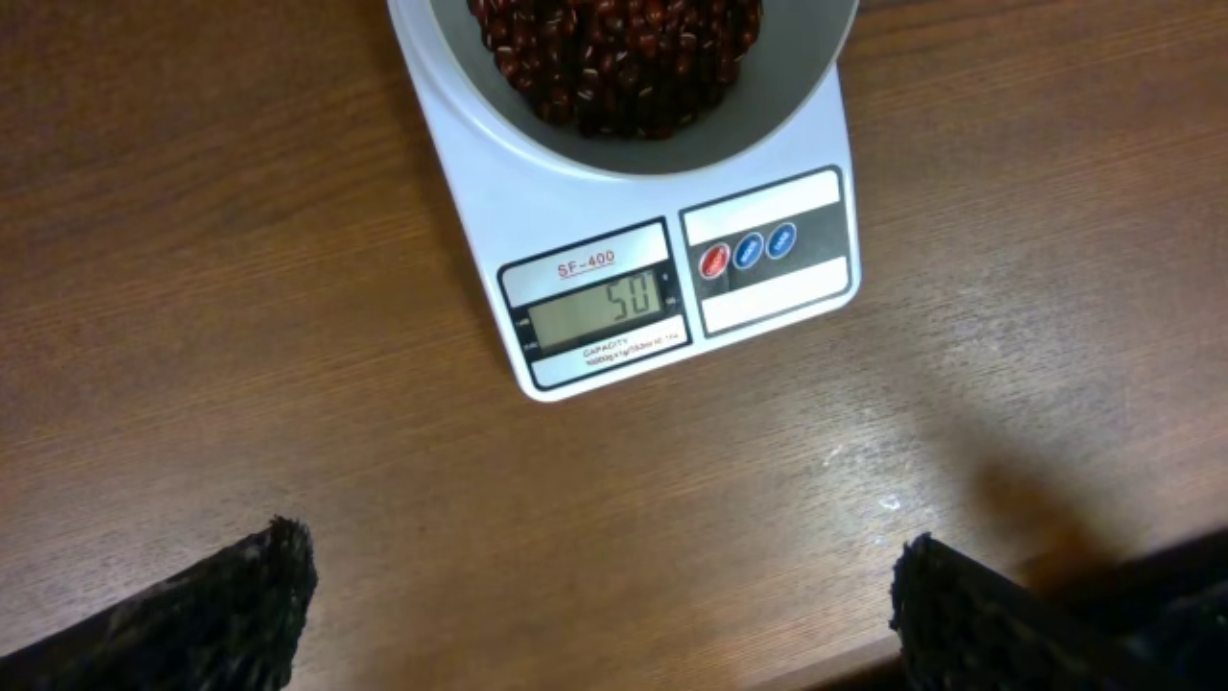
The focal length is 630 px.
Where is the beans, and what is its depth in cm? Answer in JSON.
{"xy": [614, 47], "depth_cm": 19.7}
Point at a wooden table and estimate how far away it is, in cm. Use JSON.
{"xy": [231, 288], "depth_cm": 24.2}
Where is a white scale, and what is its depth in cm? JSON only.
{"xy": [505, 219], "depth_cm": 23.0}
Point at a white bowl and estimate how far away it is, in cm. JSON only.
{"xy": [785, 100], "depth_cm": 17.9}
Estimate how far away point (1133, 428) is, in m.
0.335
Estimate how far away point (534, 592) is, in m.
0.300
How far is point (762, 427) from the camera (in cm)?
29.7
